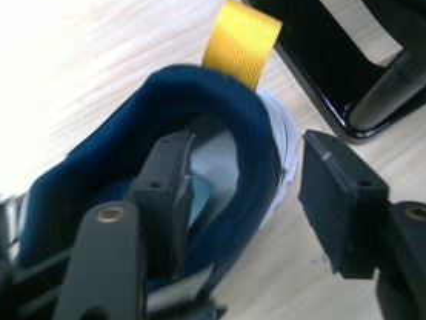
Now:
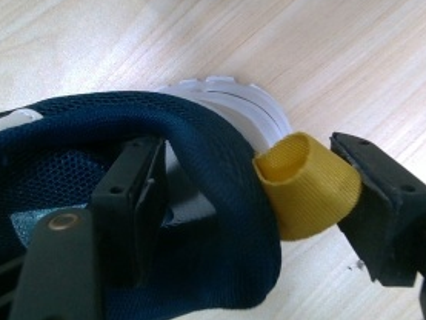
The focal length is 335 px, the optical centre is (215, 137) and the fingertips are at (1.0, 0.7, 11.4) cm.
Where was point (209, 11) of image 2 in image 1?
[399, 172]
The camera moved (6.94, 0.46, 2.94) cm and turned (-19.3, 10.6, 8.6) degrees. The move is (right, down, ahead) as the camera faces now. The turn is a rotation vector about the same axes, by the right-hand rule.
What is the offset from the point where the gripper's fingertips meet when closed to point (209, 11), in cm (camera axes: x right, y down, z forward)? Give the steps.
In image 1: (399, 172)
Lens distortion: small
Without the rotation = (399, 172) rotated by (19.3, -10.6, -8.6) degrees = (324, 37)
Parallax in x = 324 - 209 = 115 px
Pixels from centre = 324 - 215 = 109 px
Depth = (focal length · move right - pixels from centre · move ahead) / parallax = (335 · 6.94 - 109 · 2.94) / 115 = (2324.9 - 320.46) / 115 = 2004.44 / 115 = 17.4 cm
Right of the camera = (x - centre x) · depth / focal length = (209 - 215) · 17.4 / 335 = -0.3 cm
Down from the camera = (y - centre y) · depth / focal length = (11 - 137) · 17.4 / 335 = -6.5 cm
From the fingertips = (right, down, depth) - fingertips = (-0.3, -6.5, 17.4) - (1.0, 0.7, 11.4) = (-1.3, -7.2, 6.0) cm
Would closing now pinch that exact spot? no
